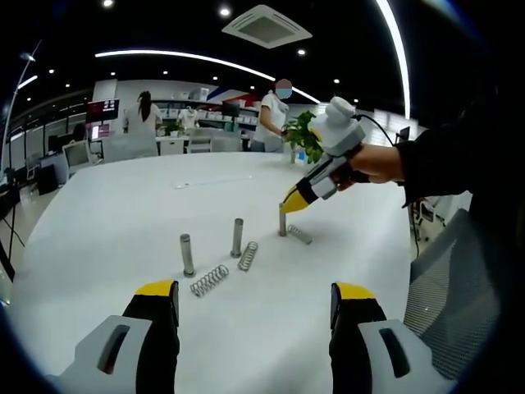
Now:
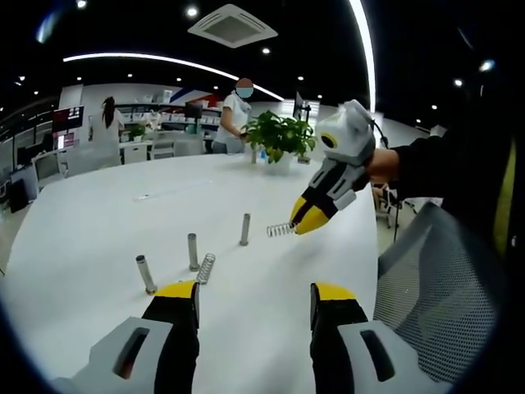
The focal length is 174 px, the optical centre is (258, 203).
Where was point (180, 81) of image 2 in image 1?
[216, 80]
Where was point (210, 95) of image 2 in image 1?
[247, 95]
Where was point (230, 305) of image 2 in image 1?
[268, 293]
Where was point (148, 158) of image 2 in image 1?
[185, 152]
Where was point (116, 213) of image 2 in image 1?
[154, 198]
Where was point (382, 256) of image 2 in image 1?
[415, 261]
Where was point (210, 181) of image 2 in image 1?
[250, 176]
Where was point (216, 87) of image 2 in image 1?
[252, 87]
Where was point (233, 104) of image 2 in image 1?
[271, 103]
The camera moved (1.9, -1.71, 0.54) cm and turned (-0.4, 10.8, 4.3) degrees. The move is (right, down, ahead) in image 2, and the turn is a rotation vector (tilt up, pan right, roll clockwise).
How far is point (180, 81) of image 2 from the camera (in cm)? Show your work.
In image 1: (216, 80)
Lens distortion: too large to triangulate
Depth ≈ 428.6 cm
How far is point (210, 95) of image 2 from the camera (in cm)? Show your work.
In image 1: (247, 95)
Lens distortion: too large to triangulate
Depth ≈ 525.7 cm
